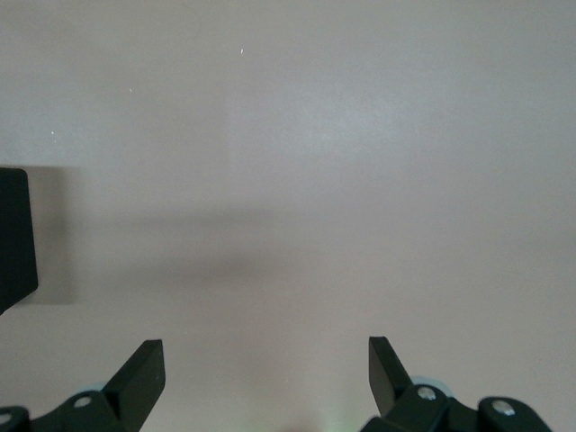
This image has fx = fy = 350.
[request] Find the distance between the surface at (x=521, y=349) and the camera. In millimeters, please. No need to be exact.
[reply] 662 millimetres
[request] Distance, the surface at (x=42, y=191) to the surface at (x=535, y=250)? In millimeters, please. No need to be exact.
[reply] 889 millimetres
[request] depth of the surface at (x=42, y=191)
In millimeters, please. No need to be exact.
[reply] 604 millimetres
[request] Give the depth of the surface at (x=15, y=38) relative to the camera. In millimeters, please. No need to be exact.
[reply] 564 millimetres
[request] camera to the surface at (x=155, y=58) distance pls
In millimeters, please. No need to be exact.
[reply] 571 millimetres
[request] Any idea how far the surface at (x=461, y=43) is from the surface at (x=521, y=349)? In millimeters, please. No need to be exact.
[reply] 572 millimetres
